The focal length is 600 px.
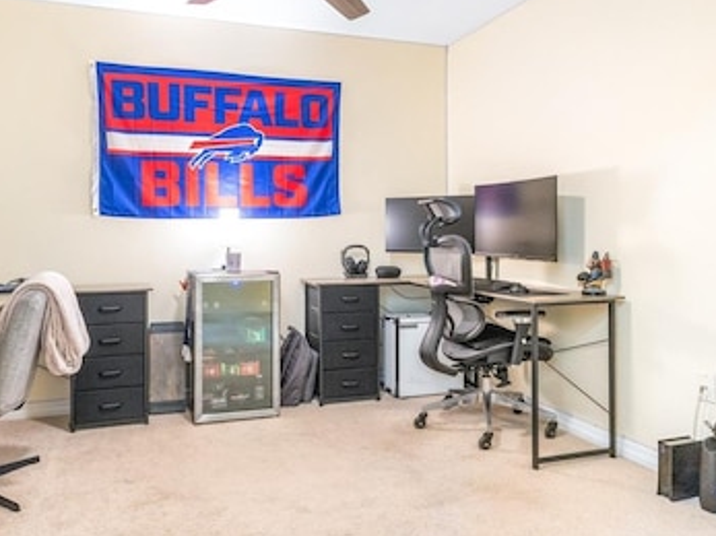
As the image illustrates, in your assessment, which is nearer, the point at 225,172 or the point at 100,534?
the point at 100,534

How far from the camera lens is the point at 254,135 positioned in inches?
170

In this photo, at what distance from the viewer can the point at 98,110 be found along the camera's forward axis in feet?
12.8

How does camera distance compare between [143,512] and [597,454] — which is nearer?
[143,512]

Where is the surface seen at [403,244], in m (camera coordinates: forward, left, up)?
(4.55, -0.33, 0.19)

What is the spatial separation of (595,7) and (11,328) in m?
3.32

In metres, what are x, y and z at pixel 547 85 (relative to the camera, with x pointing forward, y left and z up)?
(3.73, -1.17, 1.14)

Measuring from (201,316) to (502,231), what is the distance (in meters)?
2.00

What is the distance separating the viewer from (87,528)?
93.4 inches

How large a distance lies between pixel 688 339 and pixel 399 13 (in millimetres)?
2723

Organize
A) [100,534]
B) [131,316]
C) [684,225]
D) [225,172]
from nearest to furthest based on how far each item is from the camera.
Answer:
[100,534], [684,225], [131,316], [225,172]

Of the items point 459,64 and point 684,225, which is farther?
point 459,64

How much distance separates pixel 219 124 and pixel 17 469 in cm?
251

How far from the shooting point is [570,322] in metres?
3.67

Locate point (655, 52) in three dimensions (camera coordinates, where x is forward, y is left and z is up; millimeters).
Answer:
(2991, -1457, 1068)

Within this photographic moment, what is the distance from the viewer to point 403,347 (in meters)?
4.37

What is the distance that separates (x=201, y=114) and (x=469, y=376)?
2689mm

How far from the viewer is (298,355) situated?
167 inches

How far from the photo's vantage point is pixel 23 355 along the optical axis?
2.28 meters

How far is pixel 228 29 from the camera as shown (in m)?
4.22

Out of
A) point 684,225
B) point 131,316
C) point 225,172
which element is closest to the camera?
point 684,225

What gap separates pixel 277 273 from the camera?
3.99m

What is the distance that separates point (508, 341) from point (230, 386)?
178 cm
